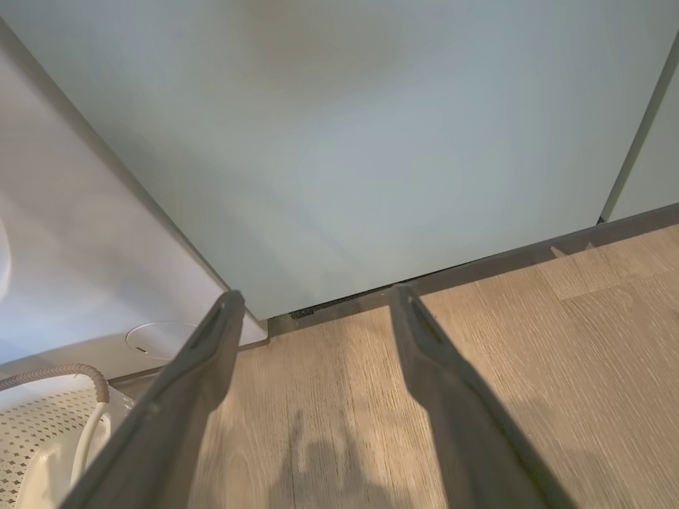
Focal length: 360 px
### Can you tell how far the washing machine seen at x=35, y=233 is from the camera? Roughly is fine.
Depth: 28 centimeters.

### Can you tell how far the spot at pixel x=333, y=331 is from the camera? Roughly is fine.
Depth: 51 centimeters.

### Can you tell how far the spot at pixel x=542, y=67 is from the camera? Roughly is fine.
Depth: 25 centimeters.

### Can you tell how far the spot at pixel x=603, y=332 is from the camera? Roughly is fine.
Depth: 43 centimeters.

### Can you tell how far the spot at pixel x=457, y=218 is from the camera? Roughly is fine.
Depth: 37 centimeters.

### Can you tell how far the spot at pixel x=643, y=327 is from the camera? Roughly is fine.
Depth: 42 centimeters.

